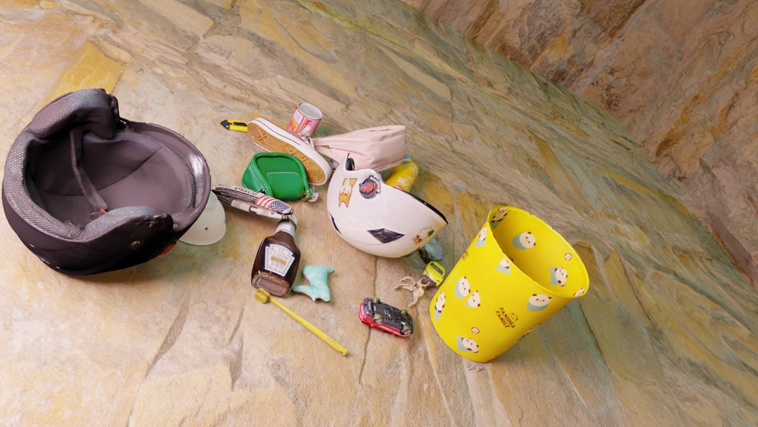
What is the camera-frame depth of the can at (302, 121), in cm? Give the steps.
Opposite edges: (311, 103), (297, 133)
Actual size across the line of sight: about 8.1 cm
Size in pixels = sqrt((311 - 297)^2 + (133 - 103)^2) = 33 px
Focal length: about 540 px
Distance = focal length * actual size / size in pixels = 540 * 8.1 / 33 = 132.5 cm
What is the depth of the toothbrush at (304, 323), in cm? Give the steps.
Opposite edges: (256, 291), (346, 355)
Actual size across the line of sight: about 19.2 cm
Size in pixels = sqrt((346 - 256)^2 + (355 - 291)^2) = 110 px
Distance = focal length * actual size / size in pixels = 540 * 19.2 / 110 = 94.3 cm
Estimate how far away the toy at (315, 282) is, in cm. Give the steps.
Opposite edges: (291, 289), (329, 289)
Actual size across the line of sight: about 7.1 cm
Size in pixels = 329 - 291 = 38 px
Distance = focal length * actual size / size in pixels = 540 * 7.1 / 38 = 100.9 cm
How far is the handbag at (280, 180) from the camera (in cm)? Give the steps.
Opposite edges: (245, 169), (318, 196)
Actual size across the line of sight: about 16.5 cm
Size in pixels = sqrt((318 - 245)^2 + (196 - 169)^2) = 78 px
Distance = focal length * actual size / size in pixels = 540 * 16.5 / 78 = 114.2 cm
